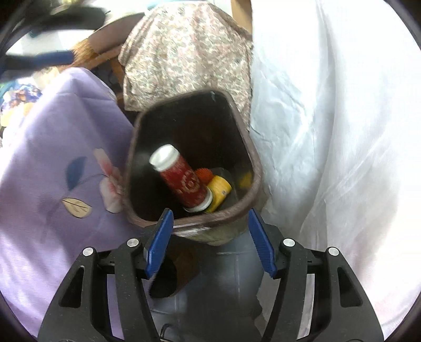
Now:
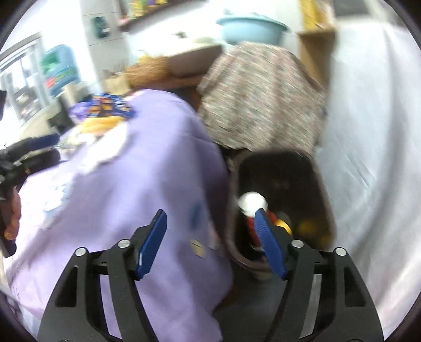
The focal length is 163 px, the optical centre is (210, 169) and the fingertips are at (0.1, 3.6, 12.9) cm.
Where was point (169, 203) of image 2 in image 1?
[37, 161]
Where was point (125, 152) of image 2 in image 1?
[20, 126]
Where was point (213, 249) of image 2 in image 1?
[112, 211]
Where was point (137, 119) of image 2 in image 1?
[39, 97]
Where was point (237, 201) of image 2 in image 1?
[148, 158]
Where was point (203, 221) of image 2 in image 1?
[87, 180]
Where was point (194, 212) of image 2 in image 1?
[72, 170]
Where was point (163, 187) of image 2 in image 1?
[29, 146]
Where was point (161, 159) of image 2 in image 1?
[33, 120]
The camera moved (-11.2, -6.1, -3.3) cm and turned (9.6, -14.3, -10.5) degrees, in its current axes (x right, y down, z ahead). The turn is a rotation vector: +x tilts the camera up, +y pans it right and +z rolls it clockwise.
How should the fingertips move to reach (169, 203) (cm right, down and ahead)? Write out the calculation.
In image 1: (37, 161)
Lens distortion: too large to triangulate
Estimated depth ≈ 17.6 cm
Right of the camera ≈ -4.7 cm
Down from the camera ≈ 3.7 cm
From the fingertips = (right, down, depth) - fingertips = (-4.7, 3.7, 17.6) - (0.1, 3.6, 12.9) = (-4.8, 0.1, 4.7) cm
Between the fingers? no
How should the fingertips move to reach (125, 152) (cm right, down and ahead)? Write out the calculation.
In image 1: (20, 126)
Lens distortion: too large to triangulate
Estimated depth ≈ 20.6 cm
Right of the camera ≈ -12.1 cm
Down from the camera ≈ -2.5 cm
From the fingertips = (right, down, depth) - fingertips = (-12.1, -2.5, 20.6) - (0.1, 3.6, 12.9) = (-12.2, -6.1, 7.7) cm
Between the fingers? no
